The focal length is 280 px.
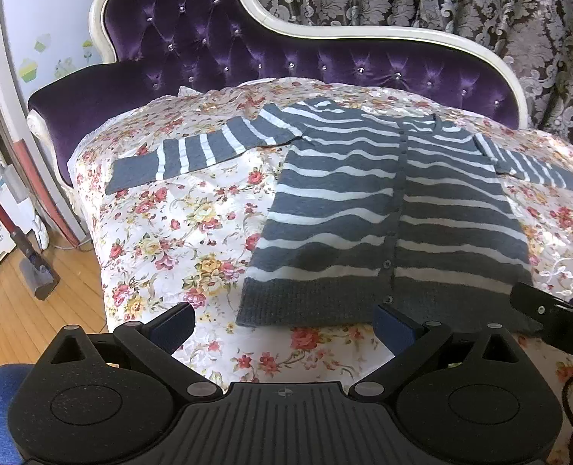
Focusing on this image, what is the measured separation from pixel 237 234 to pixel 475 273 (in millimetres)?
248

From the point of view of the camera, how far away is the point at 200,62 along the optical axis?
68.1cm

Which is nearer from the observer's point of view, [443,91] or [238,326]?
[238,326]

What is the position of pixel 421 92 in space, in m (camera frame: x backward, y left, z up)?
(-0.593, -0.339, 0.354)

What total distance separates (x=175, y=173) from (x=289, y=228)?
7.97 inches

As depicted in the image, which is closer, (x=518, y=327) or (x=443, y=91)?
(x=518, y=327)

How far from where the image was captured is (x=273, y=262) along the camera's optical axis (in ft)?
0.827

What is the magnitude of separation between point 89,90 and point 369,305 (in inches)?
30.16

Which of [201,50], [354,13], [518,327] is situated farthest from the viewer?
[201,50]

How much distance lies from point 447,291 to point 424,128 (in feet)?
1.185

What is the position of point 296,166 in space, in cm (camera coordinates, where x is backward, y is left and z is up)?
(-35.1, -1.3, 8.4)

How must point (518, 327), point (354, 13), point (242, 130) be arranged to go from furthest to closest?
point (354, 13) > point (242, 130) > point (518, 327)

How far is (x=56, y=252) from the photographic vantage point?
786mm

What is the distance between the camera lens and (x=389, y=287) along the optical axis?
21.8cm

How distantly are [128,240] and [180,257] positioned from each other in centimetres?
7.9

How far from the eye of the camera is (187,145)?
419 millimetres

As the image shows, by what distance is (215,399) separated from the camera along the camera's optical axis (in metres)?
0.057

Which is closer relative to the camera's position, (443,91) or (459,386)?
(459,386)

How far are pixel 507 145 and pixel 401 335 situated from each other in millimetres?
577

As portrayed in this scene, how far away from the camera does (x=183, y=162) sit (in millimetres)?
388

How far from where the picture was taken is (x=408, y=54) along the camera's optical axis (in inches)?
21.81

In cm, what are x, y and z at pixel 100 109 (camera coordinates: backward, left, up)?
(-55.1, 46.5, 31.3)

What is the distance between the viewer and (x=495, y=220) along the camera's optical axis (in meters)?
0.265
